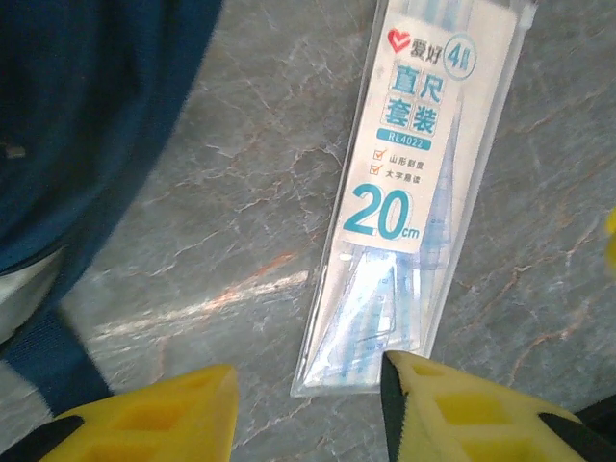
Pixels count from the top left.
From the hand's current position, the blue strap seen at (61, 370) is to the left.
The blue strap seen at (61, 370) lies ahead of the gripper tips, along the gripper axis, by 2.0 inches.
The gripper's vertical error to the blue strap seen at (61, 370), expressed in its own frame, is 2.1 inches down.
